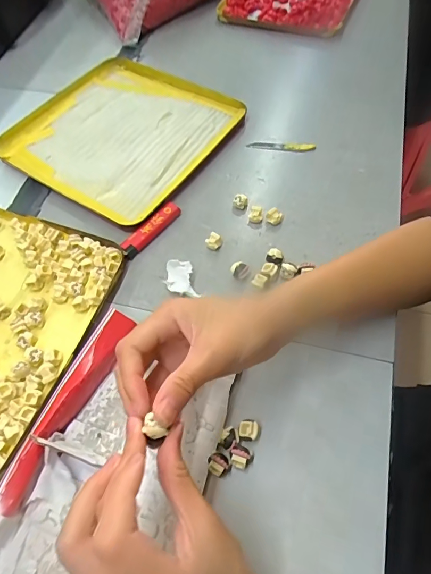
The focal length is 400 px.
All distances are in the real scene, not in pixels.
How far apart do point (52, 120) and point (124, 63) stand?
142 millimetres

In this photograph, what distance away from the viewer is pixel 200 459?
0.985 ft

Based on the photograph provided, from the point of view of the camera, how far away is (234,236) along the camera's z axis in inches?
16.37

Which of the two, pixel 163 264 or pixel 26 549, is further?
pixel 163 264

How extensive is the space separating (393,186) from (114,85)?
39.6cm

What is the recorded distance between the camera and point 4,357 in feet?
1.187

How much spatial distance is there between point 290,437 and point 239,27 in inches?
24.47

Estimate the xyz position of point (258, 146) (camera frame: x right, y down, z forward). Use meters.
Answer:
(0.053, -0.172, 0.485)

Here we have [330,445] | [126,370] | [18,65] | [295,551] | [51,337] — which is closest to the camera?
[126,370]

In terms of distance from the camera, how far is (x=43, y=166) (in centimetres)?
47.5

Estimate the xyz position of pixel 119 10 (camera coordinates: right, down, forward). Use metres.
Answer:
(-0.145, -0.417, 0.599)

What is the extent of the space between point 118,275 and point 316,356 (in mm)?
201

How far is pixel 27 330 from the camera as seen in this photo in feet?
1.195

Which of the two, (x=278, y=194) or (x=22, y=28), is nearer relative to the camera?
(x=278, y=194)

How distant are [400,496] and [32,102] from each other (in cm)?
65.8

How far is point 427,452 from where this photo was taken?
365 millimetres

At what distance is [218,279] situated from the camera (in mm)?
390

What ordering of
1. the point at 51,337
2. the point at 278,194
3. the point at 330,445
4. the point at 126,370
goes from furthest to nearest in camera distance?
the point at 278,194 → the point at 51,337 → the point at 330,445 → the point at 126,370

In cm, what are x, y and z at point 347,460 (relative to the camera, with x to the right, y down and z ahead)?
(10.2, 13.5, 30.8)

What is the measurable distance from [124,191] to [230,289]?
0.591 feet

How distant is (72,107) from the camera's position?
1.721 feet

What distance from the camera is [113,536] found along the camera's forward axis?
169 millimetres

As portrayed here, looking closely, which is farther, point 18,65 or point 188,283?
point 18,65
